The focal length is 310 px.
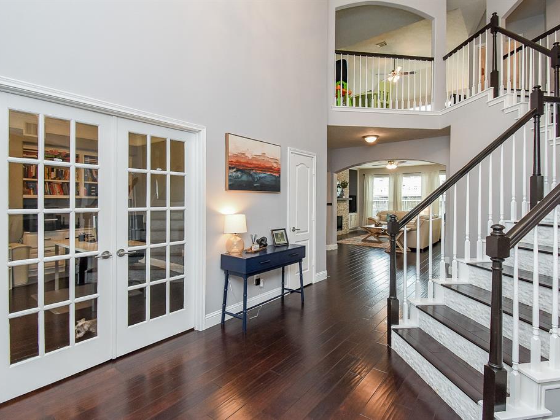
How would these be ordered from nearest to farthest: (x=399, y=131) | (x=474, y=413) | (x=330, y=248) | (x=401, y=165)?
(x=474, y=413) → (x=399, y=131) → (x=330, y=248) → (x=401, y=165)

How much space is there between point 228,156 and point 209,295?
1539 mm

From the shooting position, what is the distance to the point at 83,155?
246cm

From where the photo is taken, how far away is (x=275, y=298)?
166 inches

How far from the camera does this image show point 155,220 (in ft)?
9.66

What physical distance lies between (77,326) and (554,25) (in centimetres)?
853

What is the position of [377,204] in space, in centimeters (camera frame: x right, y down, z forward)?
(439, -26, 1371)

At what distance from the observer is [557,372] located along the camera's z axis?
159cm

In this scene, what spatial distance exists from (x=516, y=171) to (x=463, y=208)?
1.50 m

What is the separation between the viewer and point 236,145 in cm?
359

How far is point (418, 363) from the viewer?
236cm

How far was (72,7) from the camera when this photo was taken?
229 centimetres

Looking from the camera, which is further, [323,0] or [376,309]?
[323,0]

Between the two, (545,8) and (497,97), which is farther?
(545,8)

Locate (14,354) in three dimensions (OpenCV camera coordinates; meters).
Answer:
(-1.79, 0.97, 2.15)

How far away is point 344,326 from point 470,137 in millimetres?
3878

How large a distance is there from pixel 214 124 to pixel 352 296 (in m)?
2.94

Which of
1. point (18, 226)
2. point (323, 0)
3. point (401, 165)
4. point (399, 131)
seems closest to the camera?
point (18, 226)

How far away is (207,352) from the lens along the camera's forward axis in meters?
2.79

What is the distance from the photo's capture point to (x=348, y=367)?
8.28 feet

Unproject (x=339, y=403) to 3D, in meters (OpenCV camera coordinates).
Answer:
(0.40, 1.31, 2.08)

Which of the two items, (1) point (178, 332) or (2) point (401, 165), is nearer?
(1) point (178, 332)

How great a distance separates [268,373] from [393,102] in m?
8.32
